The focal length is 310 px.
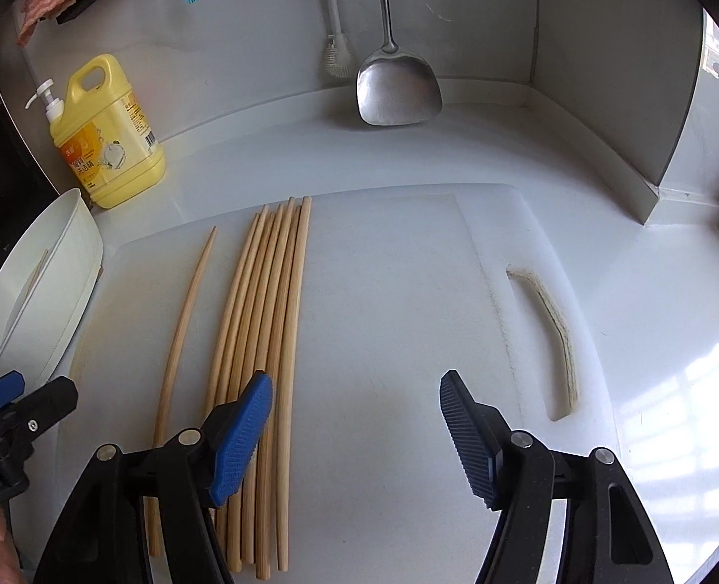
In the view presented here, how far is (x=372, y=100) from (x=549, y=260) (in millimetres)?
247

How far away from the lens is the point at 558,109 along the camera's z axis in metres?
0.285

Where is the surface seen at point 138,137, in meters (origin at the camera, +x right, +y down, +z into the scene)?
(-0.283, -0.205, 0.282)

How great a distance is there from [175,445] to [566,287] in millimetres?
214

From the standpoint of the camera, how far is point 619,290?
16.6cm

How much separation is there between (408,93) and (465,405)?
1.058 ft

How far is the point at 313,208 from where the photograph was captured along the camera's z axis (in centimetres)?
22.8

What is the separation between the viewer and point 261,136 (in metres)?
0.354

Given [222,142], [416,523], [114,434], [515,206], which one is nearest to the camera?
[416,523]

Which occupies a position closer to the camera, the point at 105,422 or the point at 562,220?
the point at 105,422

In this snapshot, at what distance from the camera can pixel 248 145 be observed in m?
0.346

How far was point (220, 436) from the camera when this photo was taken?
0.073m

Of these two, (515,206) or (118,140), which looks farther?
(118,140)

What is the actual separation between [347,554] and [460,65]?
19.85 inches

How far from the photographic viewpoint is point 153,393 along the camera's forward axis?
0.153 metres

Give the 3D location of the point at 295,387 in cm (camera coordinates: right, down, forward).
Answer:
(-3.3, 4.9, 14.9)

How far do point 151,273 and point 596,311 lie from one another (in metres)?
0.341

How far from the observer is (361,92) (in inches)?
11.19

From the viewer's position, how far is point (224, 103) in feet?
1.107

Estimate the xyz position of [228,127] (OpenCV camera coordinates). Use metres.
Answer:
(-0.183, -0.233, 0.358)

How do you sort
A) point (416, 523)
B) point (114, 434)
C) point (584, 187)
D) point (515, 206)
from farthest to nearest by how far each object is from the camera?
point (584, 187) > point (515, 206) > point (114, 434) > point (416, 523)

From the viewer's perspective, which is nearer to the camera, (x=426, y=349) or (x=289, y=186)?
(x=426, y=349)

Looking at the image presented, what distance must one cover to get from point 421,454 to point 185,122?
1.585ft
